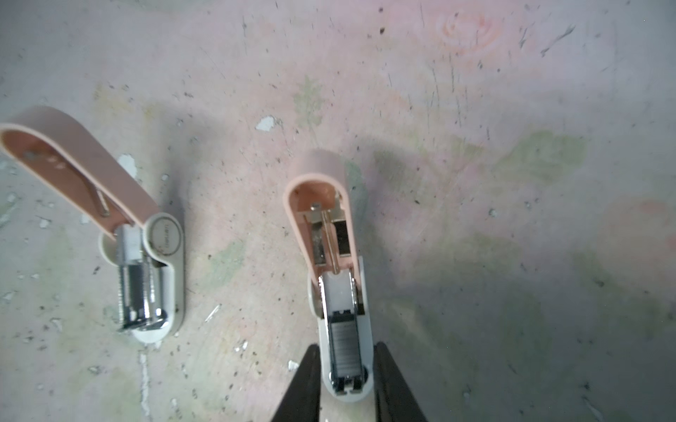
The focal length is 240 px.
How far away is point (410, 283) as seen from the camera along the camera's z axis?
0.132 metres

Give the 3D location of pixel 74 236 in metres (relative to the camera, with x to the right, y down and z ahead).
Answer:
(-0.176, 0.010, 0.156)

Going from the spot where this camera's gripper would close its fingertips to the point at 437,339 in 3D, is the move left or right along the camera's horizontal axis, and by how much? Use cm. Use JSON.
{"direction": "right", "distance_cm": 5.1}

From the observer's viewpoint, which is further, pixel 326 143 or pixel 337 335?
pixel 326 143

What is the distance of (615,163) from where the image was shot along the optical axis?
0.437 feet

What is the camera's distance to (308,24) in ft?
0.539

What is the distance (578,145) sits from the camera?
136 millimetres

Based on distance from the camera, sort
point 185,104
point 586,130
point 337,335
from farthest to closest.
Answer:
point 185,104 → point 586,130 → point 337,335

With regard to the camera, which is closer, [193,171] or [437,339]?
[437,339]

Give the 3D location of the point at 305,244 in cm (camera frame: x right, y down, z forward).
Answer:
(-1.5, 0.9, 9.6)

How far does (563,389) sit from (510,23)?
200 mm

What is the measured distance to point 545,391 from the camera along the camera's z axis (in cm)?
11.9

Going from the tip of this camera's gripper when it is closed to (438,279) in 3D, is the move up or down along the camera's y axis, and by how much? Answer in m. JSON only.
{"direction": "up", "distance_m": 0.020}

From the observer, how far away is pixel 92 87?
171 millimetres

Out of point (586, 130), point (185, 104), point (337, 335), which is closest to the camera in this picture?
point (337, 335)

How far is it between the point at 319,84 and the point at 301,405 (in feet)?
0.525

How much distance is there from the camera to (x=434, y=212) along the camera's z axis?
0.137m

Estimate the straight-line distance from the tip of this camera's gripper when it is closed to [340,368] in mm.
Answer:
25

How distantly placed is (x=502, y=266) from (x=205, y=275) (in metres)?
0.171

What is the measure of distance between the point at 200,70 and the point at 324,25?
0.299ft

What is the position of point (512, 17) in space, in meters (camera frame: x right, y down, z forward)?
(0.108, -0.122, 0.152)

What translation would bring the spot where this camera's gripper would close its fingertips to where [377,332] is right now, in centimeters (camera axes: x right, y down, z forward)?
(2.0, 0.7, 3.6)

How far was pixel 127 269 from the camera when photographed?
130 millimetres

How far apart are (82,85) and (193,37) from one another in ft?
0.285

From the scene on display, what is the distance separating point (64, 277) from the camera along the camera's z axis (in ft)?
0.498

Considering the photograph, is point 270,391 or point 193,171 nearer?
point 270,391
